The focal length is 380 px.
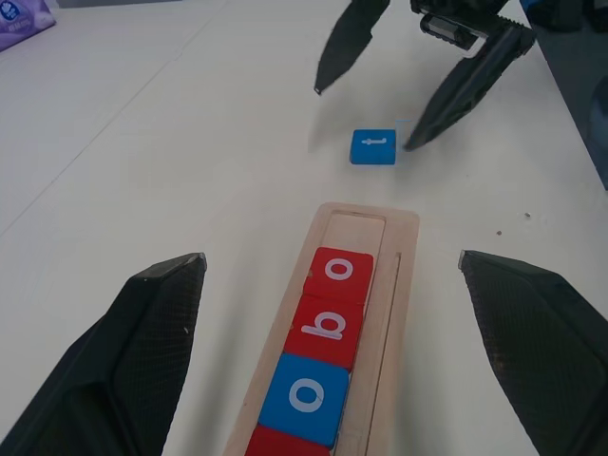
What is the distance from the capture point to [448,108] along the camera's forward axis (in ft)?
0.640

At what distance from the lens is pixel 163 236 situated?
0.778ft

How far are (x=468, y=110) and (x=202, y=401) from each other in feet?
0.641

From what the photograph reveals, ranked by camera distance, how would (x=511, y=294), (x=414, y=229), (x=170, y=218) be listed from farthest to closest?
(x=170, y=218) > (x=414, y=229) > (x=511, y=294)

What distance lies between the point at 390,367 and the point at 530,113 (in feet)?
0.792

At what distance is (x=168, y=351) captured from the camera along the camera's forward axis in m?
0.076

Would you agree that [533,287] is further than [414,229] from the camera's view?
No

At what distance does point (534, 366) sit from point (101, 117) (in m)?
0.410

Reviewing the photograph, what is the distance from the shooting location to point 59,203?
10.95 inches

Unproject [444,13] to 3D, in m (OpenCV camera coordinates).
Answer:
(0.078, -0.120, 0.205)

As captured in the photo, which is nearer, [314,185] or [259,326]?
[259,326]

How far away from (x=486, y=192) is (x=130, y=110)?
13.01 inches

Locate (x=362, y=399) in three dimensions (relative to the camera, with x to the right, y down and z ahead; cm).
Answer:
(2.1, 6.0, 13.1)

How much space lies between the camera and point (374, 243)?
181 millimetres

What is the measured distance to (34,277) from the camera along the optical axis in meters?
0.230

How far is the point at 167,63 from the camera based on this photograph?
440 mm

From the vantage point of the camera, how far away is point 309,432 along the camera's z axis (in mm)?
119

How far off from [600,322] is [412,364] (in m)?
0.104

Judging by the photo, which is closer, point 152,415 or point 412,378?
point 152,415

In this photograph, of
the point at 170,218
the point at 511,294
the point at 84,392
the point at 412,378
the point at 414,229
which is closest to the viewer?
the point at 84,392

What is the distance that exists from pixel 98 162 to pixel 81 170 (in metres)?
0.014

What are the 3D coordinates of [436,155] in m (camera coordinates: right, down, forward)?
(0.091, -0.051, 0.258)

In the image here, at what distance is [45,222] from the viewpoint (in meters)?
0.266
